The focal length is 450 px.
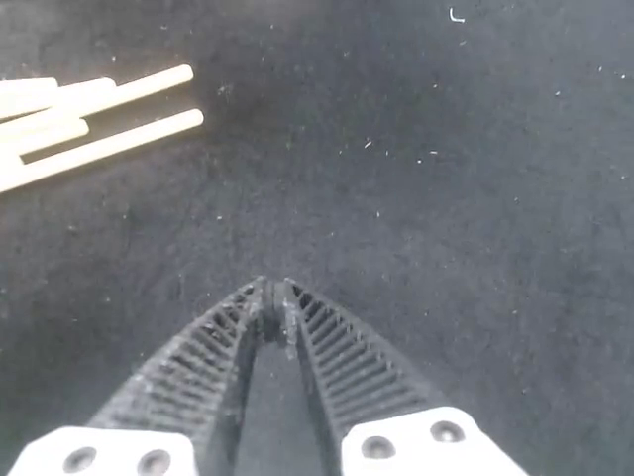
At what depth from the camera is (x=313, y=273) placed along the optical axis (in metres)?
0.162

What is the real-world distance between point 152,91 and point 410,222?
0.110m

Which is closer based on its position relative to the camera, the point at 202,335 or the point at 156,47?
the point at 202,335

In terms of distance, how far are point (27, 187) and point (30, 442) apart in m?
0.084

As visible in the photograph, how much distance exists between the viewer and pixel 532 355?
16.4 centimetres

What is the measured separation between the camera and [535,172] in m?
0.182

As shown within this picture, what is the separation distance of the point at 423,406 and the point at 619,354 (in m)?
0.126

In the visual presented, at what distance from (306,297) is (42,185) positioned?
105 mm

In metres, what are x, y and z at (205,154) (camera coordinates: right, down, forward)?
(-0.040, -0.029, 0.169)

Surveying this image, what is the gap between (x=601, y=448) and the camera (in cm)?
15.9

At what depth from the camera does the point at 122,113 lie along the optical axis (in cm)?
16.9

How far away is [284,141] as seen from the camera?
0.173 metres

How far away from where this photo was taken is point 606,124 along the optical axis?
0.628ft

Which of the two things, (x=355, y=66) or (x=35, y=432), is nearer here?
(x=35, y=432)

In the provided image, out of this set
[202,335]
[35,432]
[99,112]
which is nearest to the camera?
[202,335]

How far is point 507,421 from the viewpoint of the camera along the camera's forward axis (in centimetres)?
15.8

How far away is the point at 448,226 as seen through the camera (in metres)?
0.173

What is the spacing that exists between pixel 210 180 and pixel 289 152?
3.2 cm

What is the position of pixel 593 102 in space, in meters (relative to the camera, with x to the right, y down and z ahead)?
(0.121, -0.055, 0.193)

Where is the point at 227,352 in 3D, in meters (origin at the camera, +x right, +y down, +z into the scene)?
(-0.019, 0.027, 0.100)

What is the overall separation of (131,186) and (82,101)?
38 millimetres

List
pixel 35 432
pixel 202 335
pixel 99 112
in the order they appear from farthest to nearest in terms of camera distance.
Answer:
pixel 99 112 > pixel 35 432 > pixel 202 335

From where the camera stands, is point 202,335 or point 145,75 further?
point 145,75
